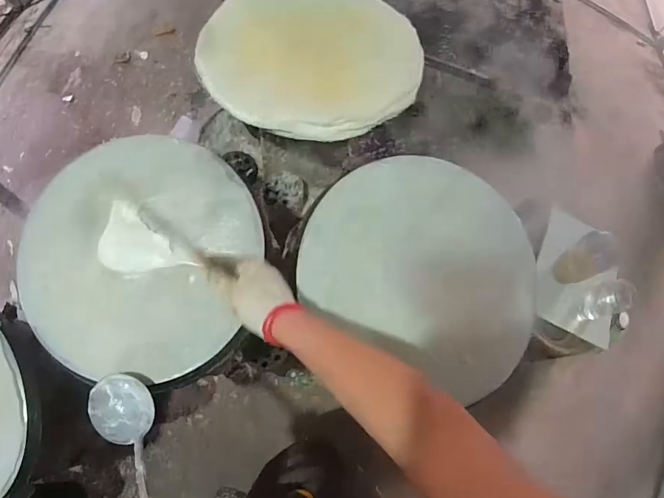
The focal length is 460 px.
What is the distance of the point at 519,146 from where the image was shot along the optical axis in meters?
1.735

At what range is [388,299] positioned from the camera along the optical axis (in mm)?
650

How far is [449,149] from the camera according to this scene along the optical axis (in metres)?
1.758

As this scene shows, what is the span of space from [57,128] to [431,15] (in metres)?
1.702

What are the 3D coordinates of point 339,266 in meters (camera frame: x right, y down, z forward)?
(0.011, 0.025, 0.662)

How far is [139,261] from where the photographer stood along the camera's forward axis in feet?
1.978

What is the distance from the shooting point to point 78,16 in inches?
71.22

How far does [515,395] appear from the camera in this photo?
1413mm

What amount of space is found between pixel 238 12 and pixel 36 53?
1.616 metres

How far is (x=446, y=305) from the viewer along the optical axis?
0.657 m

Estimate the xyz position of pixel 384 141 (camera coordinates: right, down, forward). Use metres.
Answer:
(0.215, -0.417, 1.746)

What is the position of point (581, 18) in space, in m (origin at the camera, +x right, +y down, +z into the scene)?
(1.586, -1.349, 2.192)

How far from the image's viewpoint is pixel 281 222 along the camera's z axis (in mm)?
1026

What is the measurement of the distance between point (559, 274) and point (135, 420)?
40.28 inches

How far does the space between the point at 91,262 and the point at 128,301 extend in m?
0.085

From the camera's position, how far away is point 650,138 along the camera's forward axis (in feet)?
6.398
